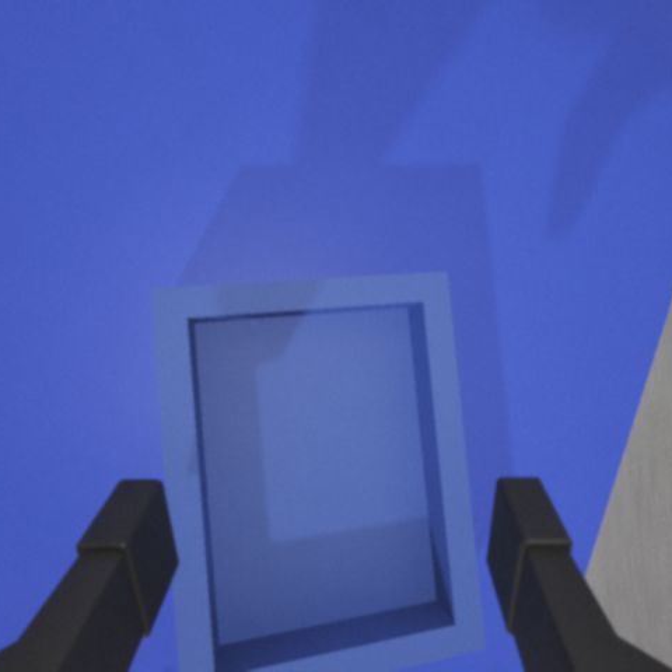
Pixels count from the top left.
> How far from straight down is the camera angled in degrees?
~10 deg
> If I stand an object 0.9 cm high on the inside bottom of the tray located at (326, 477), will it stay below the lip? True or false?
true
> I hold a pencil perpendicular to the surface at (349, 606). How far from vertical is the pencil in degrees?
~0 deg
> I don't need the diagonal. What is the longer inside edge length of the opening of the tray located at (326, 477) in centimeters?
~8.4 cm
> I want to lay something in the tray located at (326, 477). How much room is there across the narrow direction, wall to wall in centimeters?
~5.9 cm
